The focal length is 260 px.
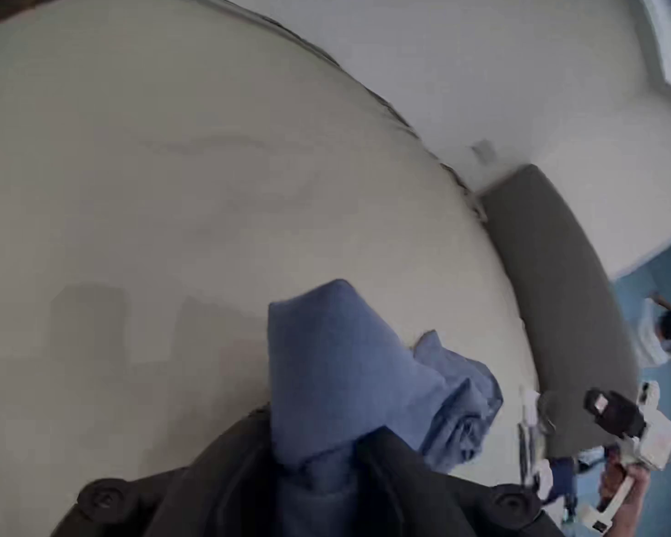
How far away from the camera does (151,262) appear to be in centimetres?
14.3

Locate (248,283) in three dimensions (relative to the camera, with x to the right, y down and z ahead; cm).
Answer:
(-6.5, 1.1, 18.7)

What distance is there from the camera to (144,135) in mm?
176

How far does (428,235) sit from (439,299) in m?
0.160

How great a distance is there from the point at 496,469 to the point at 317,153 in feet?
2.037

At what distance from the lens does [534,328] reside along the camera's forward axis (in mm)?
957

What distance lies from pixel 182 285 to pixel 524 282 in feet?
4.577

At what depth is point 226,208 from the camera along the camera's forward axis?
0.205 meters

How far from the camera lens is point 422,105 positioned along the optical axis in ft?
3.546

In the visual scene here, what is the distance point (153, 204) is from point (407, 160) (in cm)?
71.6

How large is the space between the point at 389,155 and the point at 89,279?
648mm

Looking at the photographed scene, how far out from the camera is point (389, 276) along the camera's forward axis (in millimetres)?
325

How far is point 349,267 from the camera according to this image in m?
0.278

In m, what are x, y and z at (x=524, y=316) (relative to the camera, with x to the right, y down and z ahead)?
(0.903, 0.206, 1.019)

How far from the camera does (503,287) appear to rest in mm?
901

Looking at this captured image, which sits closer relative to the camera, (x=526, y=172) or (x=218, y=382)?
(x=218, y=382)

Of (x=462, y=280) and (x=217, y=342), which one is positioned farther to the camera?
(x=462, y=280)

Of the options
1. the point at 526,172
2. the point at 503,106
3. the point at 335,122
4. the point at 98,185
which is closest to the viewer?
the point at 98,185

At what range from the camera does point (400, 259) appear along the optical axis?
371 mm

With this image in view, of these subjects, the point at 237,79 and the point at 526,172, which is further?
the point at 526,172

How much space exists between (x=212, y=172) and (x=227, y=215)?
0.169 ft

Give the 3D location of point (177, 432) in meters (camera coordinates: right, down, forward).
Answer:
(-0.088, 0.092, 0.109)

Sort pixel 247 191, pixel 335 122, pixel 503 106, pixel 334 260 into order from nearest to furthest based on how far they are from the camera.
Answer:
1. pixel 247 191
2. pixel 334 260
3. pixel 335 122
4. pixel 503 106
